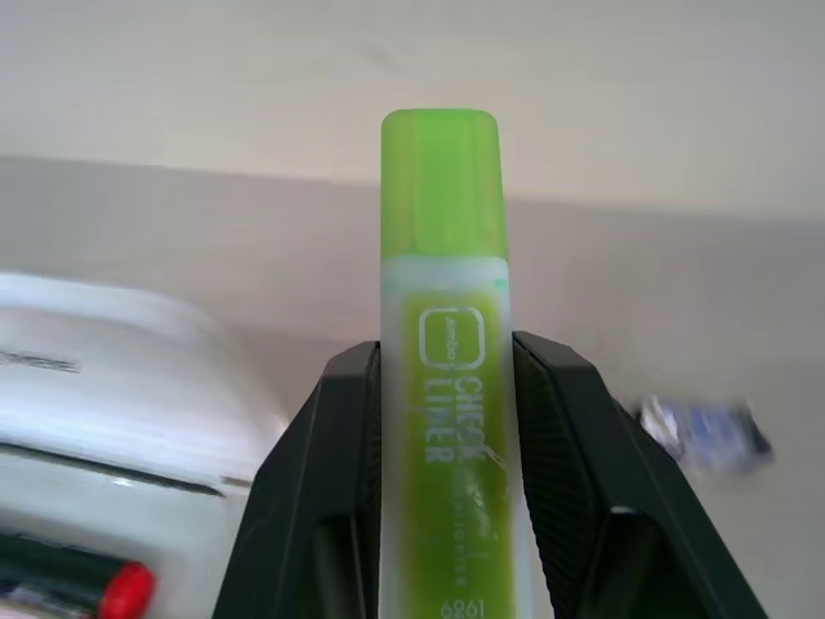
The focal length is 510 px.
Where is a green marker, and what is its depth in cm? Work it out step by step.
Location: (449, 360)
Edges: (382, 364), (512, 364)
Apparent span = 512 - 382 = 130 px
Actual span ≈ 2.2 cm
Distance from the camera = focal length × actual span / apparent span = 510 × 2.2 / 130 = 8.6 cm
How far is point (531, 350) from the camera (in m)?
0.08
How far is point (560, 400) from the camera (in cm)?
6.9
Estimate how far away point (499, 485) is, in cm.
8.3
